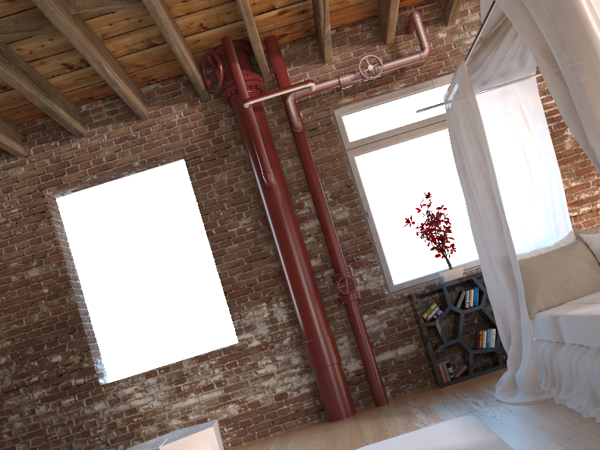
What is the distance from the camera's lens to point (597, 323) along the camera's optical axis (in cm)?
319

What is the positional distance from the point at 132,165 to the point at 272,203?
1.40 m

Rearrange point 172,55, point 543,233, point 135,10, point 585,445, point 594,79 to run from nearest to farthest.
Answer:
point 594,79, point 585,445, point 543,233, point 135,10, point 172,55

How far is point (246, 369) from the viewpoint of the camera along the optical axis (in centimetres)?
595

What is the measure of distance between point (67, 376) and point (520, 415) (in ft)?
13.4

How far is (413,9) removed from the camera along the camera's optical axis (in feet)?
20.6

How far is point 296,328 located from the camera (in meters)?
5.97

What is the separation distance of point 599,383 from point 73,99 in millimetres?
4985

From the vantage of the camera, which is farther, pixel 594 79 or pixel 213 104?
pixel 213 104

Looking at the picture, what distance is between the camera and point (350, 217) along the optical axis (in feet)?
19.9

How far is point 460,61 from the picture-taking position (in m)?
6.20

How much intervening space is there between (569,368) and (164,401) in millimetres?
3692

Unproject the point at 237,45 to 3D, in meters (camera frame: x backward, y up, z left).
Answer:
(-5.96, 1.54, 0.54)

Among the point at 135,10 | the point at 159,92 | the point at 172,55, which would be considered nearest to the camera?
the point at 135,10

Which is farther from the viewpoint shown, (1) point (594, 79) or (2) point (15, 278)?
(2) point (15, 278)

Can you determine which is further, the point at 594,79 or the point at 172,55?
the point at 172,55

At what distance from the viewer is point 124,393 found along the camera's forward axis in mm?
5992

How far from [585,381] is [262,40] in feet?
13.6

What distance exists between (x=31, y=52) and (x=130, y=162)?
1.30m

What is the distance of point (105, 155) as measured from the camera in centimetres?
629

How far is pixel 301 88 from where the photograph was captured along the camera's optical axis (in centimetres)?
570

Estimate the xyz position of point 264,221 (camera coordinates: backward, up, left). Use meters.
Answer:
(-6.12, 0.02, 0.32)

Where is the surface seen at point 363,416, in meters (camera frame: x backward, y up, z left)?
(-5.36, -1.57, -0.53)
